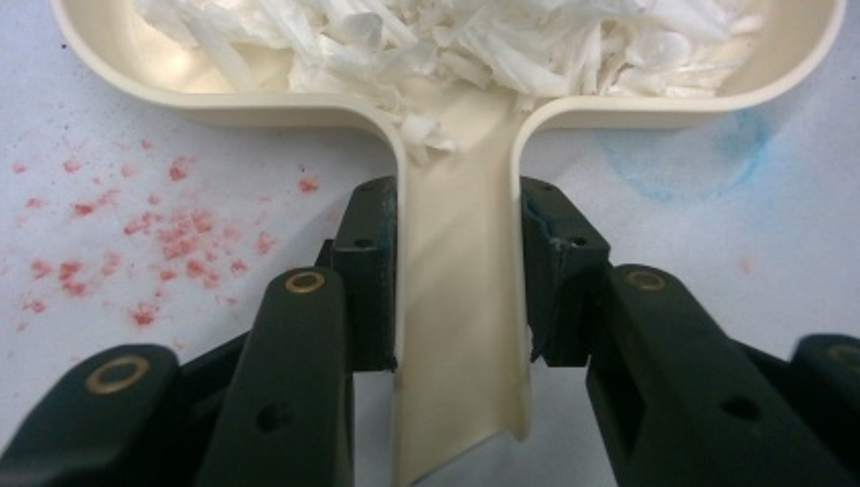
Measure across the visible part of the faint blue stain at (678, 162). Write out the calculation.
Real span ≈ 4.0 cm
Edge pixels: (618, 171), (767, 149)
Span in the image = √((767 - 618)² + (171 - 149)²) = 151 px
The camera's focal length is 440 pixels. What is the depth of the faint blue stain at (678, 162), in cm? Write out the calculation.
Depth = focal length · real span / span in the image = 440 · 4.0 / 151 = 11.7 cm
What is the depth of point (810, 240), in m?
0.113
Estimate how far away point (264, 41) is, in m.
0.105
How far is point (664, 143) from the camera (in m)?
0.114
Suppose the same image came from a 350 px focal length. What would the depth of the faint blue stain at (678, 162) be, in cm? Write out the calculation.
Depth = focal length · real span / span in the image = 350 · 4.0 / 151 = 9.3 cm
